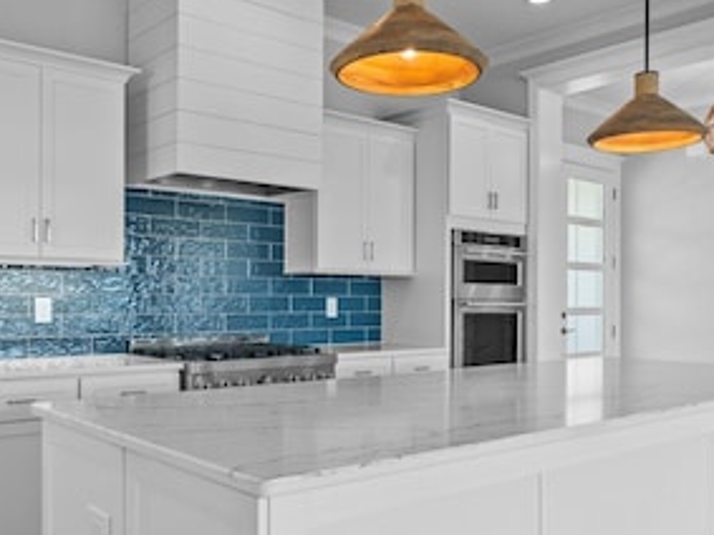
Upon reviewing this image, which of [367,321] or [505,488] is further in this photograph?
[367,321]

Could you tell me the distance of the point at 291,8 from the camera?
424 cm

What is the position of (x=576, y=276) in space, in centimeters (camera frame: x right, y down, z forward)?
(173, 8, 641)

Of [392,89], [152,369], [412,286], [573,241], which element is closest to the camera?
[392,89]

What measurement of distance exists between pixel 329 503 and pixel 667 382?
5.70 ft

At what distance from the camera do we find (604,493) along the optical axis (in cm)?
275

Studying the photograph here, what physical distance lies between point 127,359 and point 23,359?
1.61ft

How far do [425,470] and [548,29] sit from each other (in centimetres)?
435

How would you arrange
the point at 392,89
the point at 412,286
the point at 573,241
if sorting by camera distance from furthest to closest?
the point at 573,241 → the point at 412,286 → the point at 392,89

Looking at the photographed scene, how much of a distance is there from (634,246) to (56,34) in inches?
215

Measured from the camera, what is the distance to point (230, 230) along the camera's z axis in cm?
456

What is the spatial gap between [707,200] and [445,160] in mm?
3206

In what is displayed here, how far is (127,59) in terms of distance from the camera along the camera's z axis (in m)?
4.11

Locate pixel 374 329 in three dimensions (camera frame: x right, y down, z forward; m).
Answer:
(0.11, 0.42, 5.36)

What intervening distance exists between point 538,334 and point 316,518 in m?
4.31

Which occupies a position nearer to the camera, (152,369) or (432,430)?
(432,430)

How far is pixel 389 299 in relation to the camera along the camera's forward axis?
533cm

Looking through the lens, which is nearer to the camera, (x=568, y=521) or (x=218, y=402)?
(x=218, y=402)

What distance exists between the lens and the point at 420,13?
7.14 feet

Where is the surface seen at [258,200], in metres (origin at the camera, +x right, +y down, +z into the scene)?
(-0.59, -0.39, 4.68)

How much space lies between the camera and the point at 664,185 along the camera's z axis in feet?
23.8

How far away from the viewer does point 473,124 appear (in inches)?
201

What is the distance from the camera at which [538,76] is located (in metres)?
5.44
